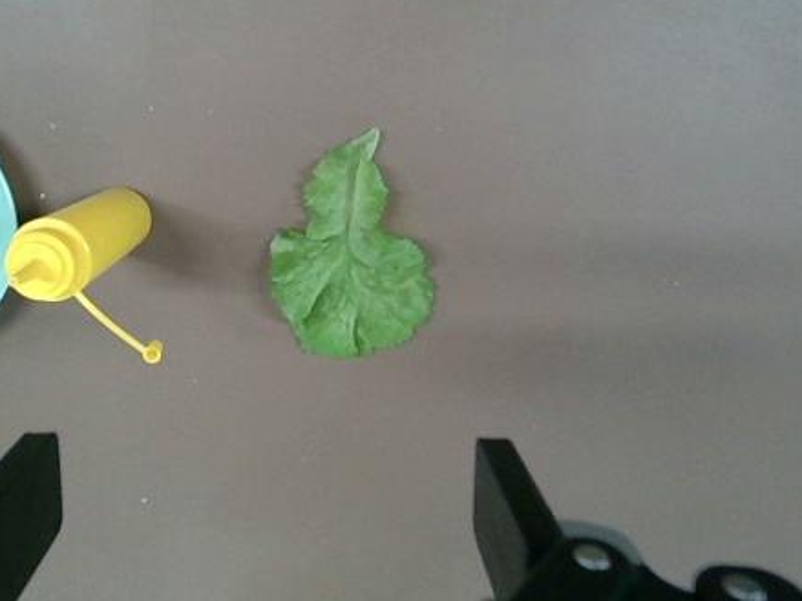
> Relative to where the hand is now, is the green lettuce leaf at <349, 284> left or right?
Pretty sure it's right.
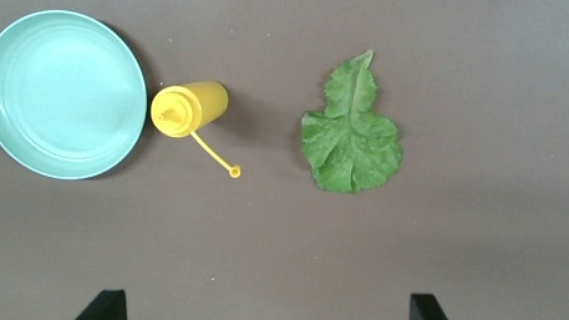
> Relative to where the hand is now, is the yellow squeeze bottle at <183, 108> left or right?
Pretty sure it's left.
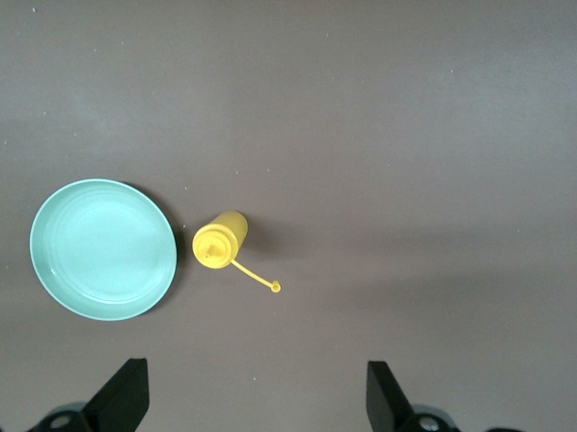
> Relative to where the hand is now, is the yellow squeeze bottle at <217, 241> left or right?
Pretty sure it's left.
